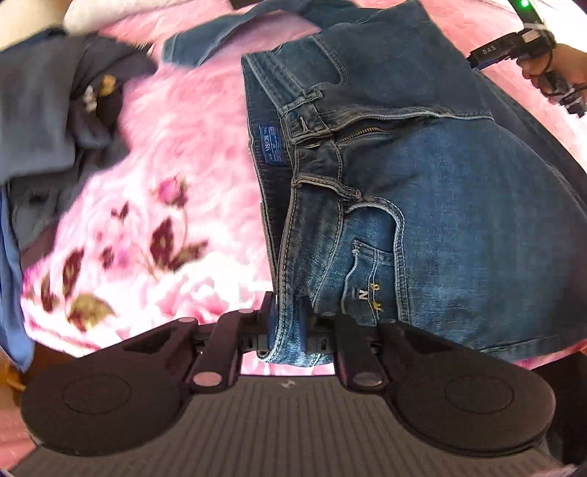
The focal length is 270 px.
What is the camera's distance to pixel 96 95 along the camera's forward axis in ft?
0.869

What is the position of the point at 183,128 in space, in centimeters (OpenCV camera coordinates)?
(-13.5, -14.3, 29.1)

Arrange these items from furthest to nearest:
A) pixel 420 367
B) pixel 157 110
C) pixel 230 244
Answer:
pixel 157 110
pixel 230 244
pixel 420 367

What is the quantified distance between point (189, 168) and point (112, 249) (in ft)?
0.402

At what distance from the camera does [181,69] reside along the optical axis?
34.0 centimetres

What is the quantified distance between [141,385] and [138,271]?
0.217 meters

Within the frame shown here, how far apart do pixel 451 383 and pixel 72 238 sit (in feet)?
1.216

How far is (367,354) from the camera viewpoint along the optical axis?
0.241ft

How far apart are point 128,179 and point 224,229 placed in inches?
5.78

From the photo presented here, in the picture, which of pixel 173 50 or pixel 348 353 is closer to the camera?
pixel 348 353

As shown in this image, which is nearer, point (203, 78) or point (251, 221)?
point (251, 221)

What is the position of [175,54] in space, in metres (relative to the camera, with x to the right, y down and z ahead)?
(-0.183, -0.297, 0.316)

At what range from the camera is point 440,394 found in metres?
0.051

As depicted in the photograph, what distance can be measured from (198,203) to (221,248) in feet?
0.180

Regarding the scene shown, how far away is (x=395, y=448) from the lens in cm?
3.9

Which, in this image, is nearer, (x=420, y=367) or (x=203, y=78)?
(x=420, y=367)

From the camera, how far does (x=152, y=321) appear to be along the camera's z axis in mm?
225

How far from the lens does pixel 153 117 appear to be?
304 mm

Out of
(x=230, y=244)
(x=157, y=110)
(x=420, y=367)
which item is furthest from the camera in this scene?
(x=157, y=110)

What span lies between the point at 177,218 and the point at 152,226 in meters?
0.030

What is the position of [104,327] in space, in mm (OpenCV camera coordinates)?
(-197, 87, 223)

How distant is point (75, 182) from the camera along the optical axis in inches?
9.71

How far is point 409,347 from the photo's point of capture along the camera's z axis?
7.4 cm
